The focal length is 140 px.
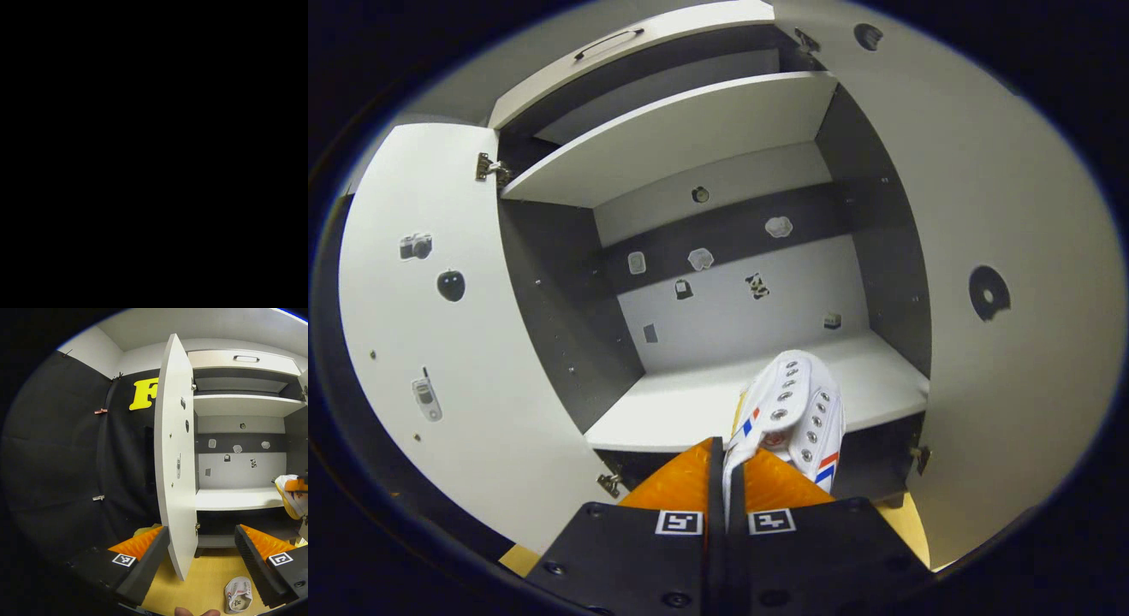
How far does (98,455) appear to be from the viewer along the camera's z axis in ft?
3.19

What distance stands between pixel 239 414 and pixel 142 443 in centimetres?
64.9

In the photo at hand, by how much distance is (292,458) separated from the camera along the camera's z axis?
15.53 inches

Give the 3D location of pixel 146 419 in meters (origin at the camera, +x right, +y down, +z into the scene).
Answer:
(-0.072, -0.332, 0.933)

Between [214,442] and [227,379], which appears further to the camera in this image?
[214,442]

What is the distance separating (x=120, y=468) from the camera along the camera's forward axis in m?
0.99

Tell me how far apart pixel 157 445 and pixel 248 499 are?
1.446ft

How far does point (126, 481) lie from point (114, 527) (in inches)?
18.51

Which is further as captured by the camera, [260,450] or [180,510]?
[260,450]

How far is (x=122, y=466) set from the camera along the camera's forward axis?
98.4 cm

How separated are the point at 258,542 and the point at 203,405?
564 millimetres

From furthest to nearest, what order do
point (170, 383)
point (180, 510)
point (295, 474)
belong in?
1. point (295, 474)
2. point (180, 510)
3. point (170, 383)

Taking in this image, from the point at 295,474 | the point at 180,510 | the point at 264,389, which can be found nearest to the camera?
the point at 180,510

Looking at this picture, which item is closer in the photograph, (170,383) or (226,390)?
(170,383)

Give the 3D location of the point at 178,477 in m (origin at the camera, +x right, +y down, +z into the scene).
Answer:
(0.051, 0.037, 0.286)

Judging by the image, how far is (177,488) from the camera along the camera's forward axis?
0.924ft

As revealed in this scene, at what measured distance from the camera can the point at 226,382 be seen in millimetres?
497

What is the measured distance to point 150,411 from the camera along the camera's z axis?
0.92m

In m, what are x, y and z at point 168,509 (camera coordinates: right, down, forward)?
(0.021, 0.097, 0.230)

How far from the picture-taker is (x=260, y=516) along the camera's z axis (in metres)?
0.50

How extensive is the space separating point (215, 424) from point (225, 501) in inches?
17.30

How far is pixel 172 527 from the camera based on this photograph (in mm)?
238

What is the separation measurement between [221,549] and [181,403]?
72.9 centimetres
